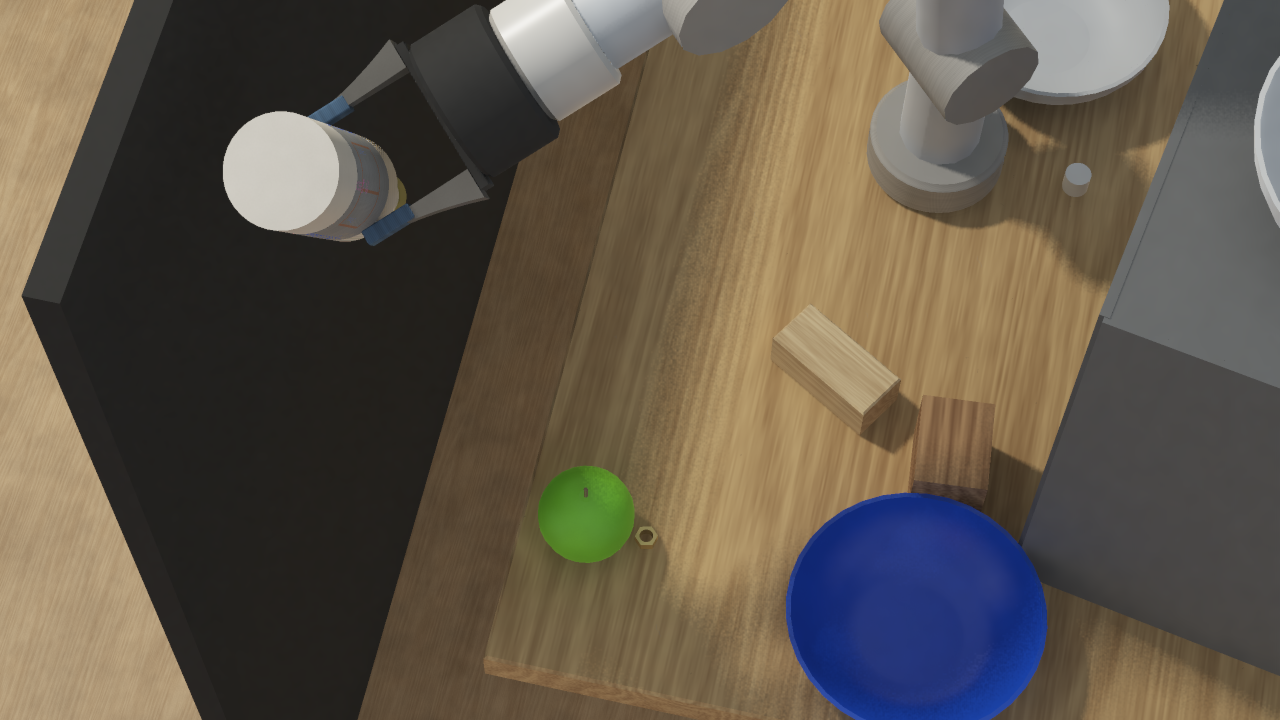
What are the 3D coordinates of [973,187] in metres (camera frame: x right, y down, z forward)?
(0.226, -0.117, 1.751)

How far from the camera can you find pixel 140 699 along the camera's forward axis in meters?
2.363

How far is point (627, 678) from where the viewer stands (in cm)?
161.9

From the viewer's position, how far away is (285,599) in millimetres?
1942

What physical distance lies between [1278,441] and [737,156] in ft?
1.736

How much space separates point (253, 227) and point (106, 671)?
873 mm

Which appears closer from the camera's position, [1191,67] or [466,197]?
[466,197]

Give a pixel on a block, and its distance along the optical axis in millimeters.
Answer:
(835, 369), 1683 millimeters

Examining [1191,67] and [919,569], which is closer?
[919,569]

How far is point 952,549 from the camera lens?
1.644 metres

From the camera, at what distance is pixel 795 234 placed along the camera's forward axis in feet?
5.796

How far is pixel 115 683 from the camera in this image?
237.0 cm

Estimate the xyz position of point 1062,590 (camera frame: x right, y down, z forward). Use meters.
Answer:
(0.270, 0.147, 1.648)

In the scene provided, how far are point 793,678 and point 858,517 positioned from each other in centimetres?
10.9

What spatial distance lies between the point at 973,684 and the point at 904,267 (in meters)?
0.304

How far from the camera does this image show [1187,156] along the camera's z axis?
1.399 metres

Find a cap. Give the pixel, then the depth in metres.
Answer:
[1076,179], 1.770 metres

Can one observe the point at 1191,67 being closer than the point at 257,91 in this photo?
No

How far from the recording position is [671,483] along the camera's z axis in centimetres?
168.1
